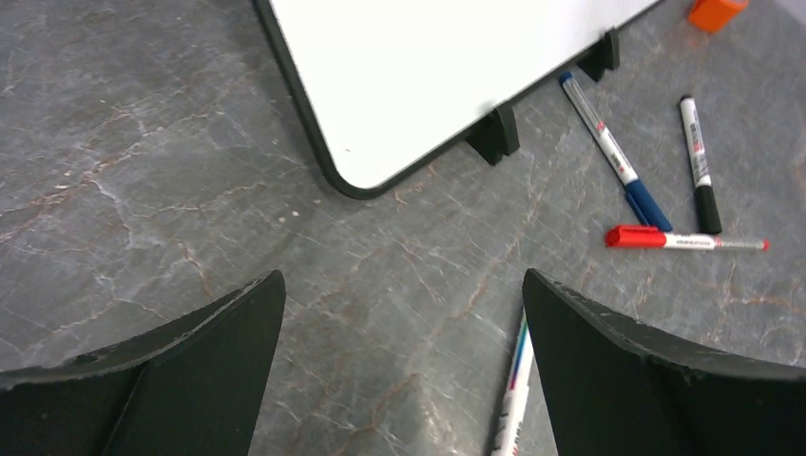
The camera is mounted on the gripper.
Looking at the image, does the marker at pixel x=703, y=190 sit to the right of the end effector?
Yes
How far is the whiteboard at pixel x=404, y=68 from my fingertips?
About 10.8 cm
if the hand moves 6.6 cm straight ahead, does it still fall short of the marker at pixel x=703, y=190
Yes
